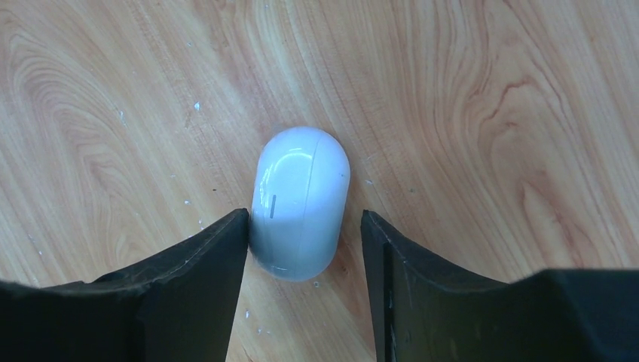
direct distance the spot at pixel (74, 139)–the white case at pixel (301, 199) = 13 centimeters
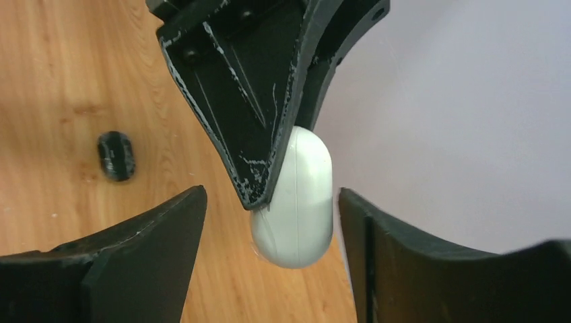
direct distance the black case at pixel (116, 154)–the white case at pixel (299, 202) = 32 centimeters
